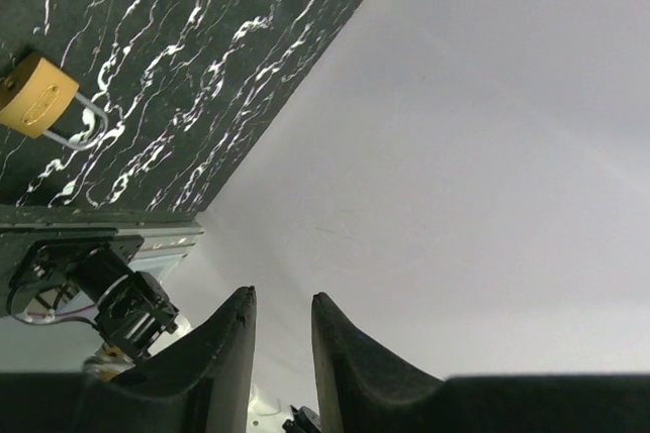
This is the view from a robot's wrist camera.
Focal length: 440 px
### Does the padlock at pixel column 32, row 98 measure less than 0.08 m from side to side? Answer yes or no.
yes

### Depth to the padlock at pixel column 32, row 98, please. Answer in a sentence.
The padlock at pixel column 32, row 98 has a depth from the camera of 0.318 m.

